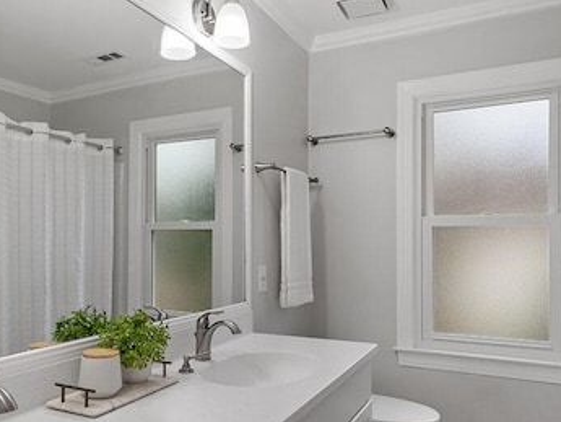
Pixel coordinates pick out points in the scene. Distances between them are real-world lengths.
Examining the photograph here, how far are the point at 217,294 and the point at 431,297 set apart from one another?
4.10 feet

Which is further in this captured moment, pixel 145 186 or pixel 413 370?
pixel 413 370

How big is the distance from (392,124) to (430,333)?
3.61 feet

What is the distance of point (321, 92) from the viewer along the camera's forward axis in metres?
2.93

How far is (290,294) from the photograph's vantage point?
240cm

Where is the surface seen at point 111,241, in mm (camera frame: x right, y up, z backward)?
(-499, -92, -1458)

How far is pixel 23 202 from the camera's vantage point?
1187 millimetres

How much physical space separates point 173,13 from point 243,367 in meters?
1.25

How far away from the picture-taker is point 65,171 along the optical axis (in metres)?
1.33

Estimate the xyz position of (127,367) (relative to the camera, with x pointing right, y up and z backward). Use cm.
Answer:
(-40, -41, -127)

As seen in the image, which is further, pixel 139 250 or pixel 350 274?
pixel 350 274

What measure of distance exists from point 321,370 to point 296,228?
1046 mm

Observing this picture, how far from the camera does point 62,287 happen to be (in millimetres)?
1282

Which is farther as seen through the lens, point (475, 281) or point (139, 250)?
point (475, 281)

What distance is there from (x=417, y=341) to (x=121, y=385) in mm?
1838

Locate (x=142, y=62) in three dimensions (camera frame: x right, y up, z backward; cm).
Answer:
(-44, 46, -163)

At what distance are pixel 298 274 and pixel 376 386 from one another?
2.61 ft

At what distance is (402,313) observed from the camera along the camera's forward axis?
2668mm

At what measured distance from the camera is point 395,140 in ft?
9.01

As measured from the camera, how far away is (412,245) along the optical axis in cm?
267

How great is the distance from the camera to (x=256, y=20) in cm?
238
